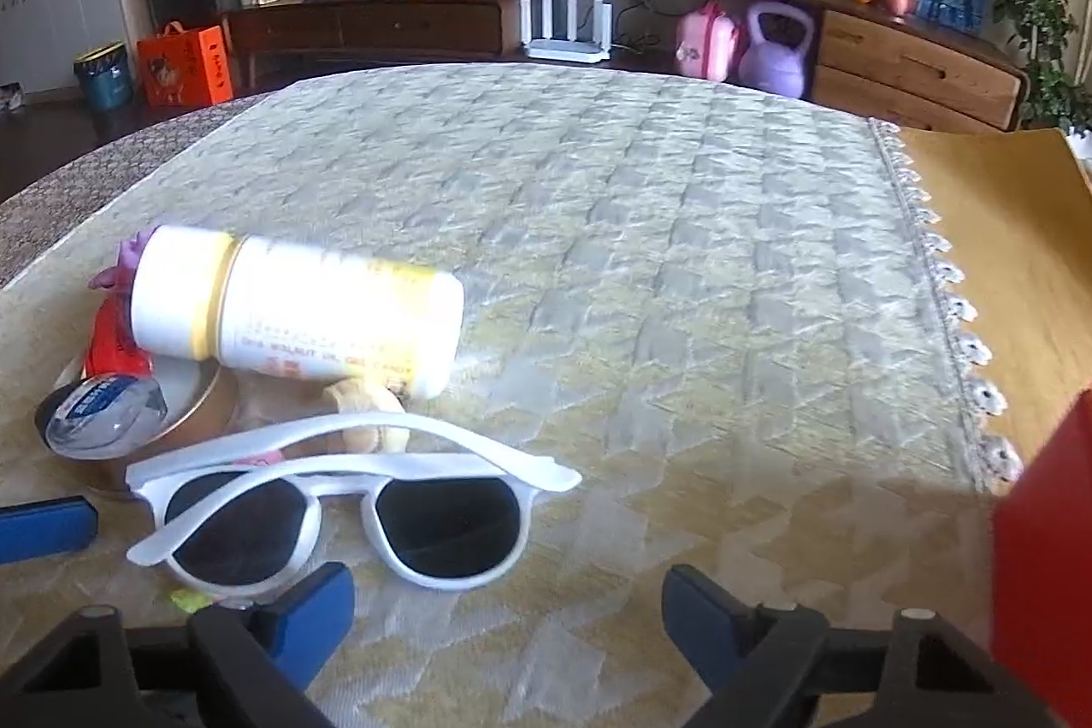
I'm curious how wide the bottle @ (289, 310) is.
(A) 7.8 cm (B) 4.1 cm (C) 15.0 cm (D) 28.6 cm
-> B
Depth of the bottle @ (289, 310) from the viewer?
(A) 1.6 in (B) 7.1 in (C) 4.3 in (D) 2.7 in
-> B
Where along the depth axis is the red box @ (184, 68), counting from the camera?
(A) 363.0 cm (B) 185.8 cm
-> B
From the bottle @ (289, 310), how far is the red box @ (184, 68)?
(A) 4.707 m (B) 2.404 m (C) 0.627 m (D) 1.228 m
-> B
